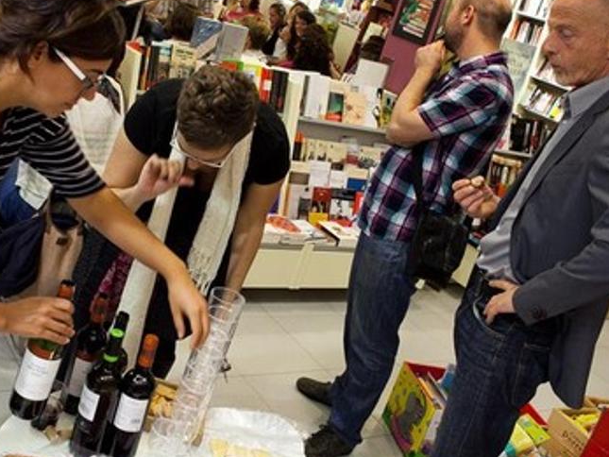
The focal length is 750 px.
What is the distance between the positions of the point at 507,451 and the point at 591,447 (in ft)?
1.74

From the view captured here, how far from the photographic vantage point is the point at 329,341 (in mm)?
4322

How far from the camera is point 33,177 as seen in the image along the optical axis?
2.92m

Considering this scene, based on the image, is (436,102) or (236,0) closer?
(436,102)

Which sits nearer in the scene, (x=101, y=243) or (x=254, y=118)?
(x=254, y=118)

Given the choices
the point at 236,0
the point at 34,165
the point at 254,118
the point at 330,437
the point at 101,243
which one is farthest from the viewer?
the point at 236,0

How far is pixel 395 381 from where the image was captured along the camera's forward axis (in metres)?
3.71

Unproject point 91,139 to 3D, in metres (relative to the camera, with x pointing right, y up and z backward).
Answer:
(-0.86, 0.36, -2.96)

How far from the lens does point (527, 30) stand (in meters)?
9.84

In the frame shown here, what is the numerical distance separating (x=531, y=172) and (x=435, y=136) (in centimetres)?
57

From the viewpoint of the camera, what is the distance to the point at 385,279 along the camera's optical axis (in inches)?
113

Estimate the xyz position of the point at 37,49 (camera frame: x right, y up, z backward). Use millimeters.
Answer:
(-439, 295, -1193)

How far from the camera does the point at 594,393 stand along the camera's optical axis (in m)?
4.87

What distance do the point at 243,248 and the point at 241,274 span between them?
0.09 meters

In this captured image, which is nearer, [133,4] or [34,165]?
[34,165]

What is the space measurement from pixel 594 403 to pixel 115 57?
2.95 m

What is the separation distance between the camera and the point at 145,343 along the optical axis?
1.50 m

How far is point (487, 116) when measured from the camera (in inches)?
106

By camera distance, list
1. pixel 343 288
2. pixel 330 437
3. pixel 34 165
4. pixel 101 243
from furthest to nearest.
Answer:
pixel 343 288
pixel 330 437
pixel 101 243
pixel 34 165

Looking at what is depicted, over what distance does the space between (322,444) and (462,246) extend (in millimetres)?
1051

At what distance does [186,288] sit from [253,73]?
2908 millimetres

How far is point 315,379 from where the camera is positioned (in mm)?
3842

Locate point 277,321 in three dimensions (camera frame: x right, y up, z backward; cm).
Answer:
(-16, -54, -437)
